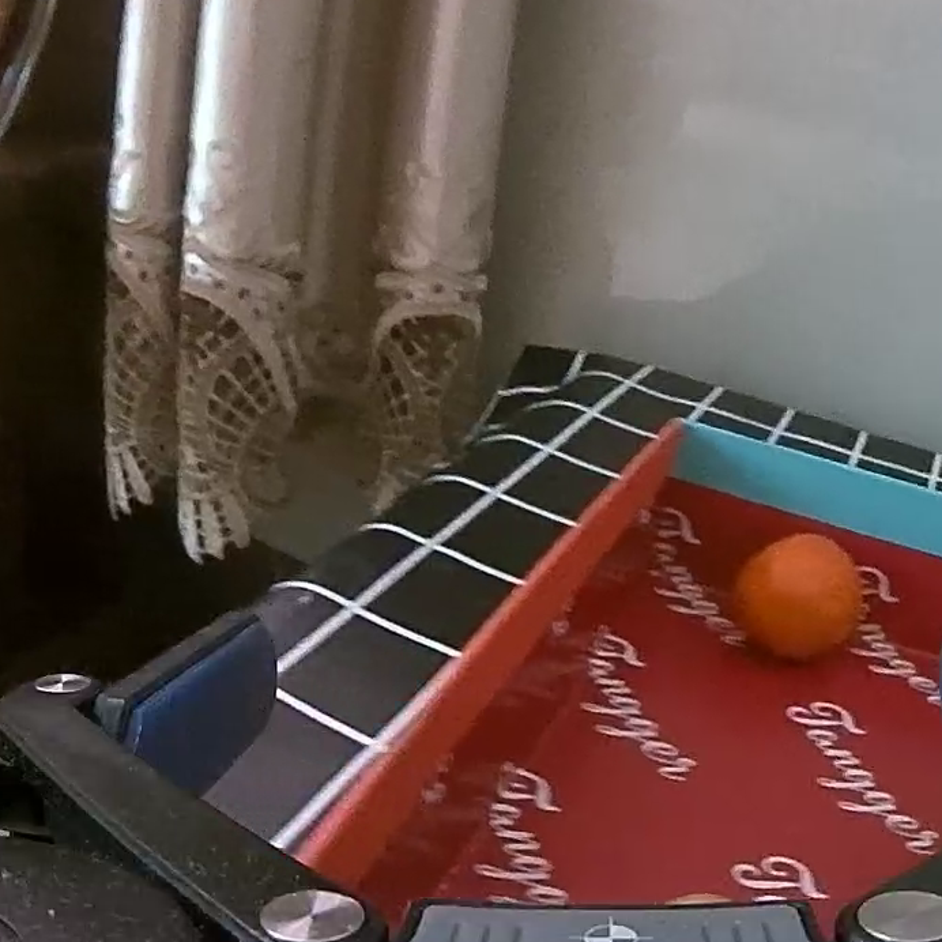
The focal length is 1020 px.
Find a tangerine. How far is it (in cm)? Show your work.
Position in the image: (798, 596)
Opposite edges: (740, 629), (859, 569)
Size in pixels = sqrt((859 - 740)**2 + (629 - 569)**2) = 133 px
Actual size ~ 4.1 cm
Depth = focal length * actual size / size in pixels = 1020 * 4.1 / 133 = 31.4 cm
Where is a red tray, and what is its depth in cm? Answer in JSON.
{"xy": [750, 801], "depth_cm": 24.8}
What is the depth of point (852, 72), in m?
0.493
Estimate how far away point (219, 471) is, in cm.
50.8
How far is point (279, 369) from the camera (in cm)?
51.1
